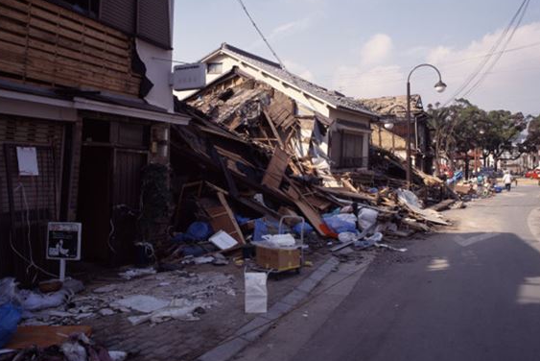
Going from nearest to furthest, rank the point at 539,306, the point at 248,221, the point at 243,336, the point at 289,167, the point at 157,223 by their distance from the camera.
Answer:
the point at 243,336 → the point at 539,306 → the point at 157,223 → the point at 248,221 → the point at 289,167

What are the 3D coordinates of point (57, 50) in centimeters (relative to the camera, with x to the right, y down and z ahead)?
(-351, -214, 707)

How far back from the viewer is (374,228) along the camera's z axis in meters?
13.4

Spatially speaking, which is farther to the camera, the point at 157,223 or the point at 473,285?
the point at 157,223

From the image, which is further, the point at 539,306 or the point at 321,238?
the point at 321,238

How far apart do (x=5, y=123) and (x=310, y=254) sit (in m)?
6.90

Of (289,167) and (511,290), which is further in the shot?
(289,167)

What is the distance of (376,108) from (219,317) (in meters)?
33.5

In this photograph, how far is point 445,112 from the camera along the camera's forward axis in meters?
49.8

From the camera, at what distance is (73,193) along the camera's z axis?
24.7 ft

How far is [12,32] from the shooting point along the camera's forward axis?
639 cm

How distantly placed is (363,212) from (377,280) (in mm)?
5251

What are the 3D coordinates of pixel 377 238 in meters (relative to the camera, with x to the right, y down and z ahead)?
(3.10, 1.67, 12.30)

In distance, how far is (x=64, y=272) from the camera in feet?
23.2

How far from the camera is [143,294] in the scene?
676cm

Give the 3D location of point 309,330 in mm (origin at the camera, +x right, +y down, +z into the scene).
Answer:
(517, 1970, 5609)

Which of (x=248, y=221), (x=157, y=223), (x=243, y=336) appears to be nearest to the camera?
(x=243, y=336)

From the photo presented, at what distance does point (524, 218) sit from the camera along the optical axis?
1813 cm

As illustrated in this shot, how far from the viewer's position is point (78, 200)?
29.3 ft

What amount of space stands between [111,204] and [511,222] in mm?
15289

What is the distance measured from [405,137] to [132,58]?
28591mm

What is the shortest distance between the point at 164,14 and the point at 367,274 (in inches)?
279

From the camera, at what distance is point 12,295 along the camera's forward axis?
19.0 ft
